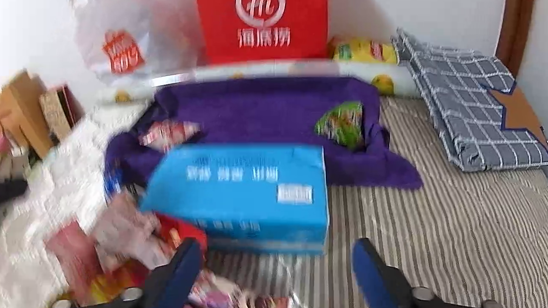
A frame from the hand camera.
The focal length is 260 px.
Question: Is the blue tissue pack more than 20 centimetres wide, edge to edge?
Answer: No

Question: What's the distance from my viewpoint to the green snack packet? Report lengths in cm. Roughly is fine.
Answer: 27 centimetres

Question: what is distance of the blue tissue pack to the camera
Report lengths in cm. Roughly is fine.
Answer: 20 centimetres

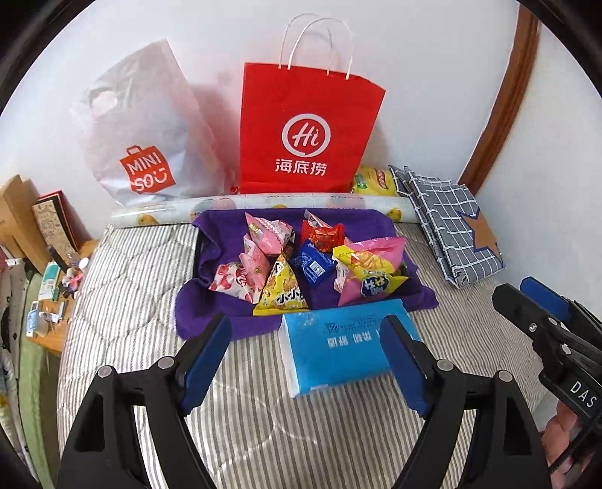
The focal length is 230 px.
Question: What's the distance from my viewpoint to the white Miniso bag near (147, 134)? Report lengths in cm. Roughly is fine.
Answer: 25 centimetres

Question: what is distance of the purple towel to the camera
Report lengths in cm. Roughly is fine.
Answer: 38 centimetres

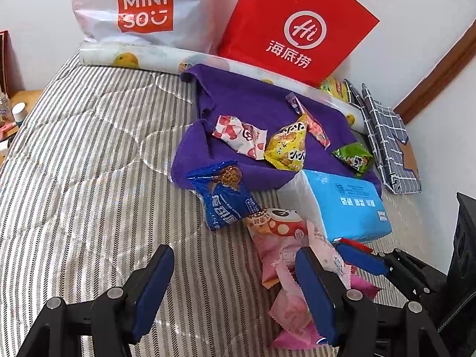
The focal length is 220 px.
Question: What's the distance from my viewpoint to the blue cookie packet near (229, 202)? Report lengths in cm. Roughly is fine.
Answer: 21 centimetres

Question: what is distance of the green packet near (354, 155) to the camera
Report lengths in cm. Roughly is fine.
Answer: 35 centimetres

